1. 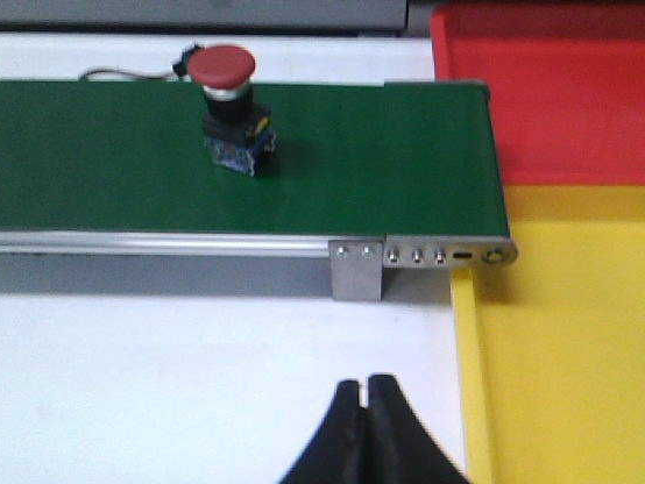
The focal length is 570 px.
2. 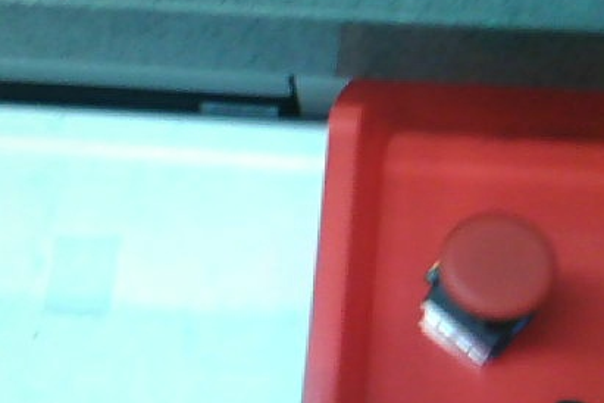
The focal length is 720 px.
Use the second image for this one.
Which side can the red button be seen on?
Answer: Right.
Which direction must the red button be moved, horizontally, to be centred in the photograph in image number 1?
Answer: Right.
